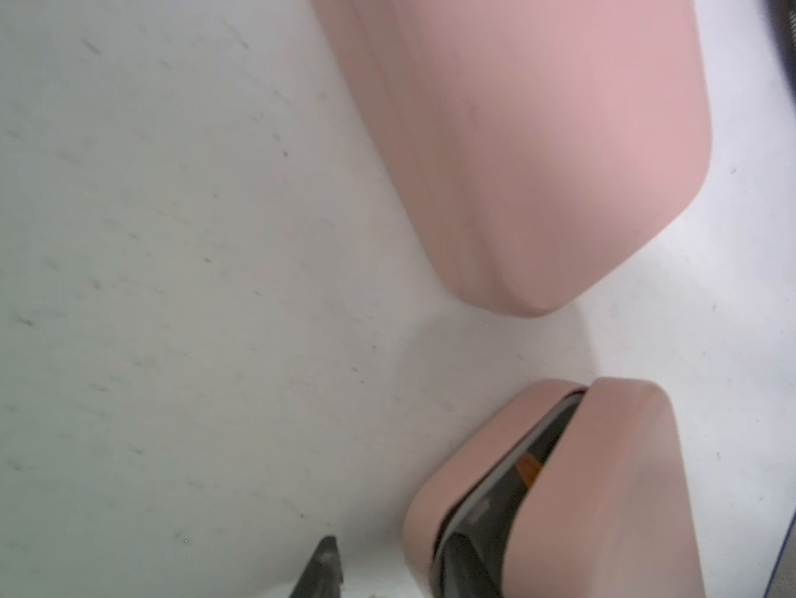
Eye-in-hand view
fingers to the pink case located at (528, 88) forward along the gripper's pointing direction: 2.3 cm.
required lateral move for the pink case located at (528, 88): Right.
